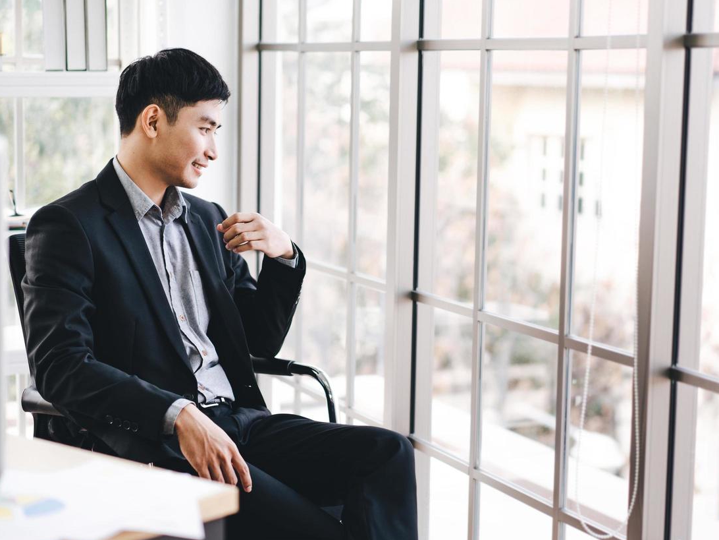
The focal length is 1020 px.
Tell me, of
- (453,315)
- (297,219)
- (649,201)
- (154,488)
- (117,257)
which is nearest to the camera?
(154,488)

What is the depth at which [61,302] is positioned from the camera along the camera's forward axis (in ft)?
7.18

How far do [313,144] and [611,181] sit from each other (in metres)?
1.47

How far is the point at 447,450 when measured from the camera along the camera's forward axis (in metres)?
2.80

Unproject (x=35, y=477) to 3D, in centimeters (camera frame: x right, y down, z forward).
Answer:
(-46, 29, 145)

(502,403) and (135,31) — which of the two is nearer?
(502,403)

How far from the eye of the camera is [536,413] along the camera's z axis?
8.15 ft

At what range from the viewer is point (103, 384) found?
2106 millimetres

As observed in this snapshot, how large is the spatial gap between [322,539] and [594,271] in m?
0.81

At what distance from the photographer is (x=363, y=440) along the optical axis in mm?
2282

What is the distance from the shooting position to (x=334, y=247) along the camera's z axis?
337 cm

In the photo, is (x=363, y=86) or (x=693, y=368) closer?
(x=693, y=368)

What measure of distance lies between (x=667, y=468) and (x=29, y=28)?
2.69 metres

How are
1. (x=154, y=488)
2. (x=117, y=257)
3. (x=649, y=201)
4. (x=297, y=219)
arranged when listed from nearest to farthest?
1. (x=154, y=488)
2. (x=649, y=201)
3. (x=117, y=257)
4. (x=297, y=219)

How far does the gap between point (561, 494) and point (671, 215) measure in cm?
72

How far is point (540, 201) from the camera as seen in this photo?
2.46 m

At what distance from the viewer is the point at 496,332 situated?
2534 millimetres

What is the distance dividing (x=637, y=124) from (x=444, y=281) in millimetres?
852

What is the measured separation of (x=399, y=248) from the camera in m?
2.82

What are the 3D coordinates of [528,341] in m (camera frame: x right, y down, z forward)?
(0.41, 0.17, 2.45)

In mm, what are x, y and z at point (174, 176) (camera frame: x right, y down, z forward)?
(-438, -221, 2429)

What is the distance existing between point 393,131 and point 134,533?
67.1 inches

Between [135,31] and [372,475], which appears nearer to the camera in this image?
[372,475]
